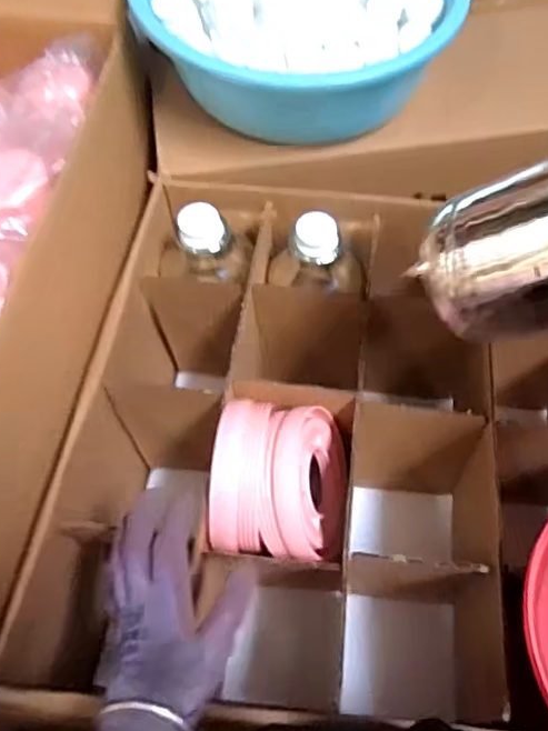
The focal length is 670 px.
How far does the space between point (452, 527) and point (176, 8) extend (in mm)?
655

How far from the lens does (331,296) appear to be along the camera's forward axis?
688mm

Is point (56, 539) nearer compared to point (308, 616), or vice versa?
point (56, 539)

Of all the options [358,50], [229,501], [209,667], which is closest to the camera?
[209,667]

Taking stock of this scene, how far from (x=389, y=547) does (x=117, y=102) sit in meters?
0.575

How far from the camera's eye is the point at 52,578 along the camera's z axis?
1.986 ft

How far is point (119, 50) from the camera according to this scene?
733 millimetres

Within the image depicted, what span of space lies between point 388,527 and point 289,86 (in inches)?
19.80

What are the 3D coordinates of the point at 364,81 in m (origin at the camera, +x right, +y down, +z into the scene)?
(0.094, -0.299, 0.670)

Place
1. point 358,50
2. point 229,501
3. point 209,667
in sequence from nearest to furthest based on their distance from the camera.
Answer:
point 209,667, point 229,501, point 358,50

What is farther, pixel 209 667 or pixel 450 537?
pixel 450 537

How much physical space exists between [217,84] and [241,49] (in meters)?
0.050

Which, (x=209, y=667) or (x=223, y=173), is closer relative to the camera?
(x=209, y=667)

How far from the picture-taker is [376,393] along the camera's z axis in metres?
0.846

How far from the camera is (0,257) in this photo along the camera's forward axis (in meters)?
0.668

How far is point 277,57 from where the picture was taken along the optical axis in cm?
71.5

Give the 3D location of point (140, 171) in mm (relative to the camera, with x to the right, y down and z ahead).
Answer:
(-146, -218, 752)

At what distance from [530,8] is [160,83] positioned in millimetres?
505

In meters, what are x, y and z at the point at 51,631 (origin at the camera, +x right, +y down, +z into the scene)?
(-0.179, 0.217, 0.618)

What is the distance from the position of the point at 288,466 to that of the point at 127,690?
0.651ft

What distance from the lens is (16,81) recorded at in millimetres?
779

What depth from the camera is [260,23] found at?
71.1cm

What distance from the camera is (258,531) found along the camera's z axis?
580 millimetres
